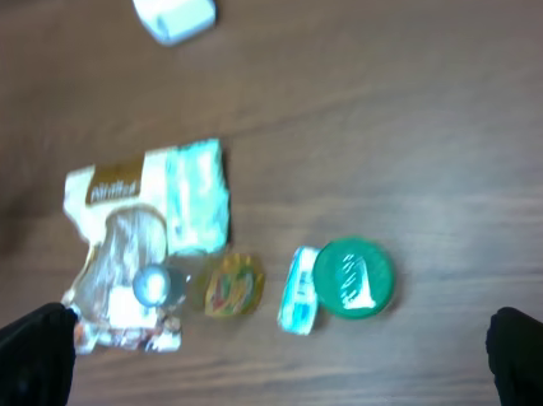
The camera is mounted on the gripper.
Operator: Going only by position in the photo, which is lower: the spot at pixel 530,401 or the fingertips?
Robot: the spot at pixel 530,401
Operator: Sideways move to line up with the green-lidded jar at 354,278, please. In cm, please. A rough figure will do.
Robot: 5 centimeters right
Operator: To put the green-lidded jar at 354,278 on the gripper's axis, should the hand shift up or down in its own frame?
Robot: down
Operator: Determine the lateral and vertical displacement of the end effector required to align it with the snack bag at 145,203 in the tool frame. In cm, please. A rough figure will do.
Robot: 17 centimeters left, then 16 centimeters down
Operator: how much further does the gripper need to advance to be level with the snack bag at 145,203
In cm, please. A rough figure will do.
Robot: ~35 centimeters
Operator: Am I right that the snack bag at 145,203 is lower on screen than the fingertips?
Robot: no
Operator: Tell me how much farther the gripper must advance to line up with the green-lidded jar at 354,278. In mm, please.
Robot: ~194 millimeters
